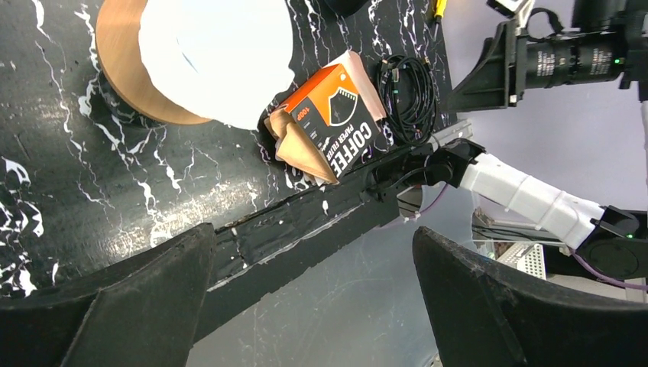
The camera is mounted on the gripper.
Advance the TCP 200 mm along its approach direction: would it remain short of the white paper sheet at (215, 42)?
No.
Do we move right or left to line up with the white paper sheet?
Left.
